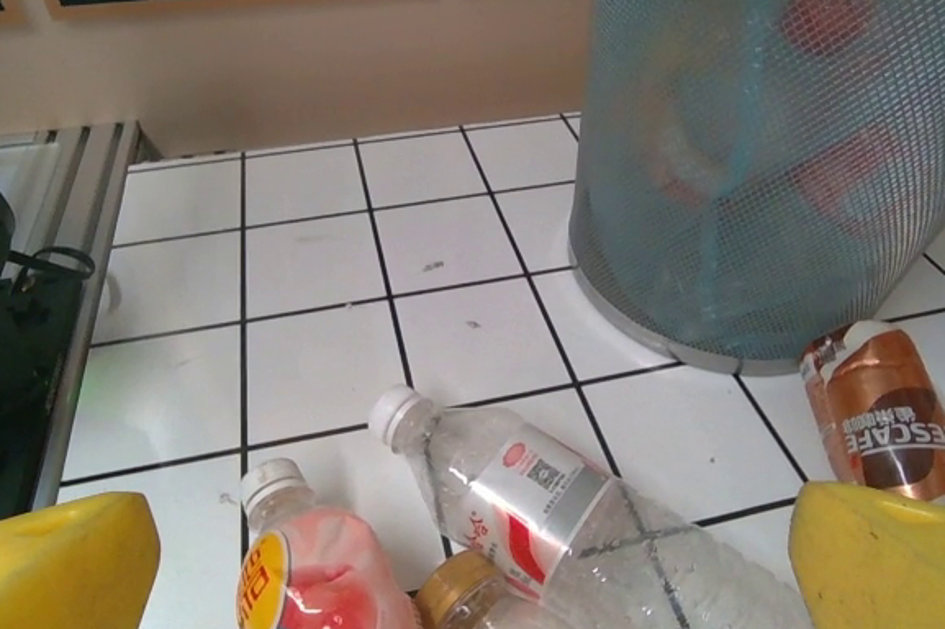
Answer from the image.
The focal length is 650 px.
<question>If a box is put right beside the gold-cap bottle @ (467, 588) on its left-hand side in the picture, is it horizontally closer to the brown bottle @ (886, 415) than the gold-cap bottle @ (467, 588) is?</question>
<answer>no</answer>
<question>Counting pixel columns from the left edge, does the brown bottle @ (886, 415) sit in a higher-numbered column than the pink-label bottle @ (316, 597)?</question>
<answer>yes</answer>
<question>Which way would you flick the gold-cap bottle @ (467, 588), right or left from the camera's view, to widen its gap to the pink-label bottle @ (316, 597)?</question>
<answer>right</answer>
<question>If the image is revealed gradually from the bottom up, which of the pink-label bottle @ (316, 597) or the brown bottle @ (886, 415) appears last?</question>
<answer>the brown bottle</answer>
